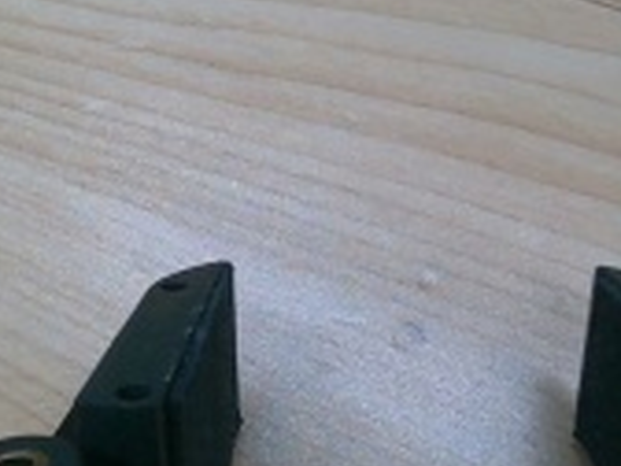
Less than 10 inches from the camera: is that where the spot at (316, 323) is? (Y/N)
Y
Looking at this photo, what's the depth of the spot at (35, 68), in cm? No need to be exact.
15 centimetres
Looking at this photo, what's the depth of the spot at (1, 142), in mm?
140 millimetres
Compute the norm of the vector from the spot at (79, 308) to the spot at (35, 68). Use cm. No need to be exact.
5 centimetres
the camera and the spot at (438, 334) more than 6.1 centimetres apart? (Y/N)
Y
